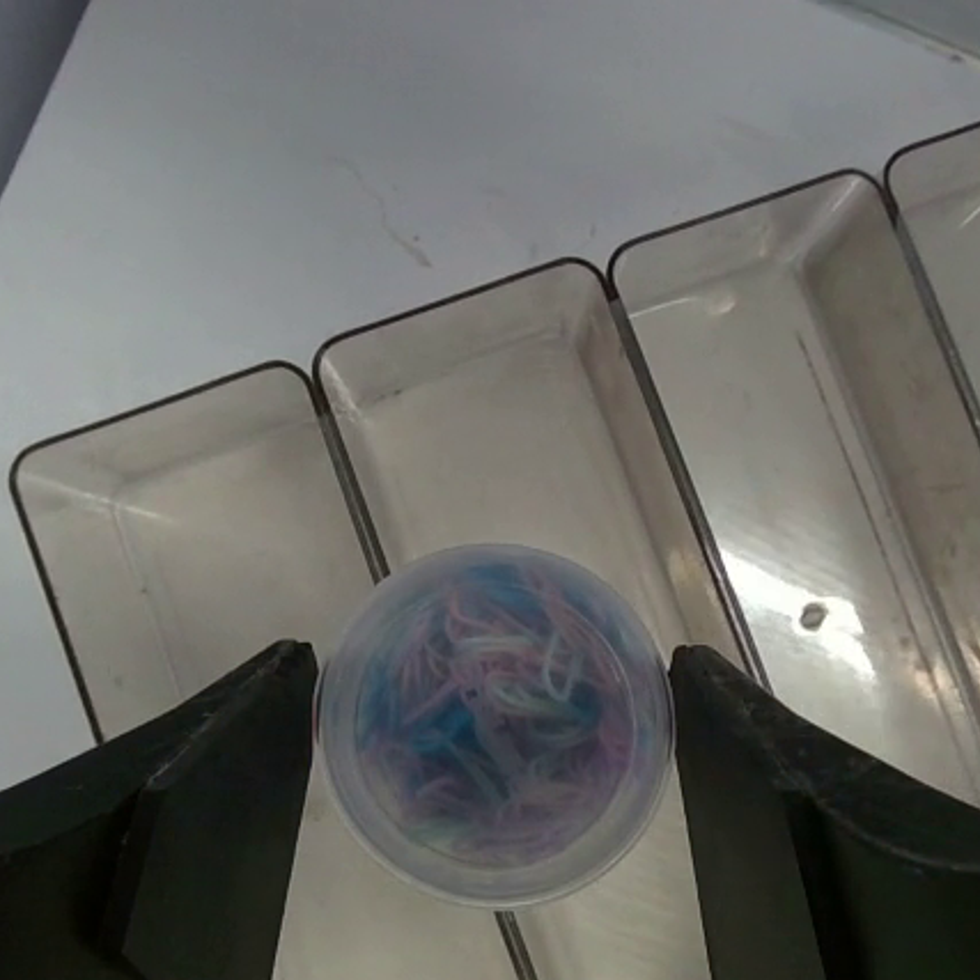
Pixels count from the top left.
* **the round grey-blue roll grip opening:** 5.7 centimetres
